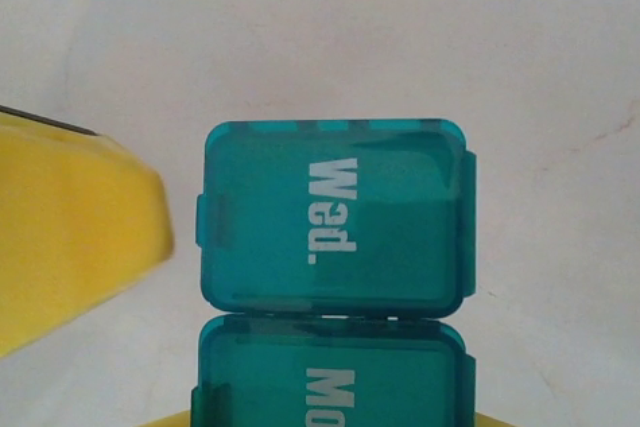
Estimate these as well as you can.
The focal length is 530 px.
- How wide is the pill box seen at (326, 216), for grasping purposes in cm? Just the number.
= 2.8
- What's the overall length of the pill box seen at (326, 216) in cm? Just the number.
= 4.0
